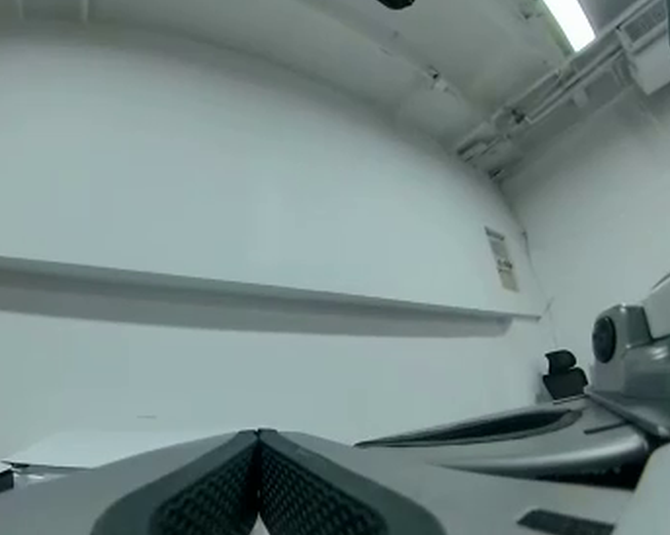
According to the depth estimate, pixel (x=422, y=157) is 2.27 m from the camera.
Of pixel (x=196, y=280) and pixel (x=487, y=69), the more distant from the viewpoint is pixel (x=487, y=69).
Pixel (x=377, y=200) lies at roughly 1.70 m from the camera.
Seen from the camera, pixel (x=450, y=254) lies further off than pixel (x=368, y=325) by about 0.44 m.
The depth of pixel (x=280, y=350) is 1.17 m.
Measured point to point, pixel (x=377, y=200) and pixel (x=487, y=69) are 1.68 m apart.
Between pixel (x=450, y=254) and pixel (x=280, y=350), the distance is 1.31 m.
